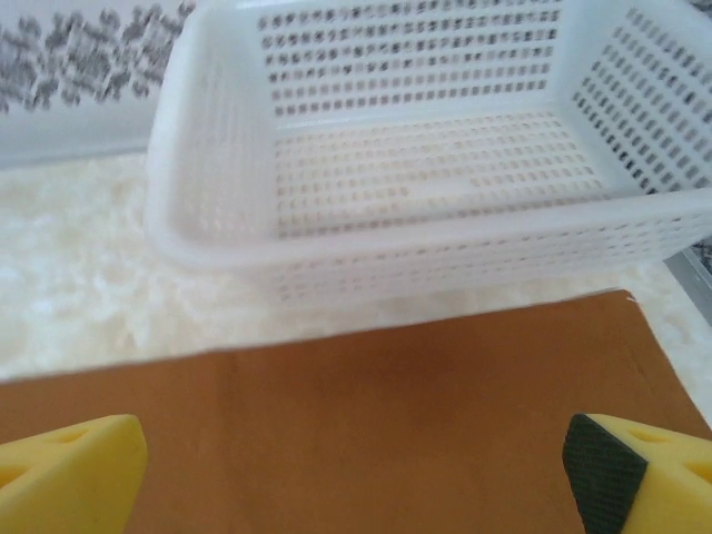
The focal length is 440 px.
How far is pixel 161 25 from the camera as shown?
34.1 cm

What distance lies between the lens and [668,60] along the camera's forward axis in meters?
0.300

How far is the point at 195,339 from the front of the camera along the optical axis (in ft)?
0.901

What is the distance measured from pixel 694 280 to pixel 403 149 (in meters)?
0.234

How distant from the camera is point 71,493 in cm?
7.1

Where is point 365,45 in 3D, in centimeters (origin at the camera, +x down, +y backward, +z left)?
(-18.9, -36.3, -0.8)

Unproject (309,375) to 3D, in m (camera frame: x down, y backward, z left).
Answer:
(0.061, -0.258, 0.027)

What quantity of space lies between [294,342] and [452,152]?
0.214m

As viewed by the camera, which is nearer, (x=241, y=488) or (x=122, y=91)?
(x=241, y=488)

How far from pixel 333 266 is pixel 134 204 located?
22.1 centimetres

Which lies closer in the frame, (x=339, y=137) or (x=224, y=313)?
(x=224, y=313)

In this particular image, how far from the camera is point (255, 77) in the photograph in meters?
0.360

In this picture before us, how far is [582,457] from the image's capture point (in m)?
0.090

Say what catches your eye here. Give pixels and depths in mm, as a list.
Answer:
- white lattice basket (367, 239): 186 mm

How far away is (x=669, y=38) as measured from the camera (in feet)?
0.977

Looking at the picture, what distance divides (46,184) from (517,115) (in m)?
0.421

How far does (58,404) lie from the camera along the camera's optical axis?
0.252 m

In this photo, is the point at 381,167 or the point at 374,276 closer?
the point at 374,276
